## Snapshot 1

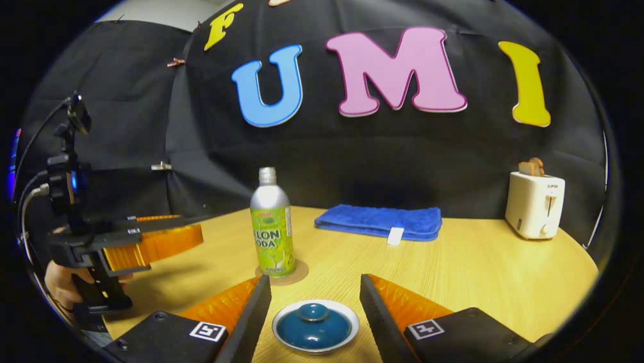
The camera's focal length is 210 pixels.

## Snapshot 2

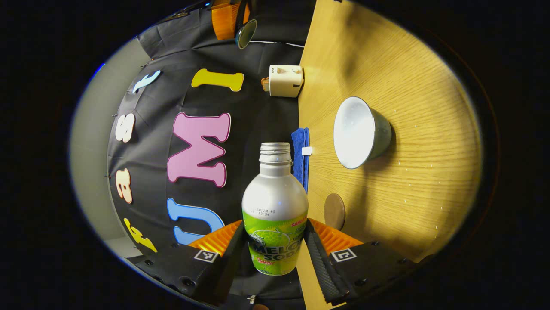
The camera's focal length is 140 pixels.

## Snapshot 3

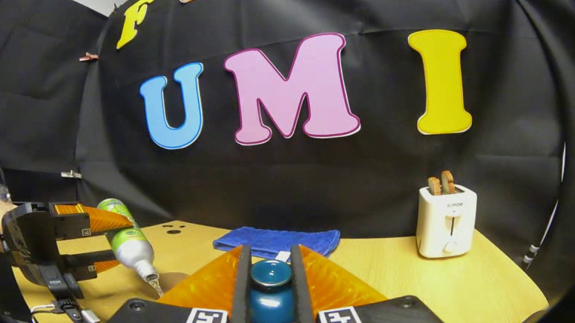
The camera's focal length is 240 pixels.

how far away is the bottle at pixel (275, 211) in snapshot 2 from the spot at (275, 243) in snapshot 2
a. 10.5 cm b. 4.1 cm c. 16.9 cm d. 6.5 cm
b
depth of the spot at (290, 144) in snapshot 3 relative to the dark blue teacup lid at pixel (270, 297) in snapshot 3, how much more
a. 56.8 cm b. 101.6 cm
a
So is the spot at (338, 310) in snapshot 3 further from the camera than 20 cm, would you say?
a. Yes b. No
b
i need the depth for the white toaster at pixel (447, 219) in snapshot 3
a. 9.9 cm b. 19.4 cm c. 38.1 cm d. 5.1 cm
c
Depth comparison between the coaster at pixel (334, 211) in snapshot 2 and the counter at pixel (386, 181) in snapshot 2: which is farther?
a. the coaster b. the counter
a
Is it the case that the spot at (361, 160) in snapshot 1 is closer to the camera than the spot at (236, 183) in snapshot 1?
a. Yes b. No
a
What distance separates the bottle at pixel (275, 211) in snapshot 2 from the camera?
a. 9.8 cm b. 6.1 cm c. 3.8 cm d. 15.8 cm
a
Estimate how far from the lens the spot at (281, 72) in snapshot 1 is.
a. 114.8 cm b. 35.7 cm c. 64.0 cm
c
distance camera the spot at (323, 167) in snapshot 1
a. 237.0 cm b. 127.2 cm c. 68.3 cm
c
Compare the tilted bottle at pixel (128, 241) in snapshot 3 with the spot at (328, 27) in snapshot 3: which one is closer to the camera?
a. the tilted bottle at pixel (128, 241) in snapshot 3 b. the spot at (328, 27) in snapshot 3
a
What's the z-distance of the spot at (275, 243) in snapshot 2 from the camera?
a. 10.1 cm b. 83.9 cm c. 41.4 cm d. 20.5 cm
a
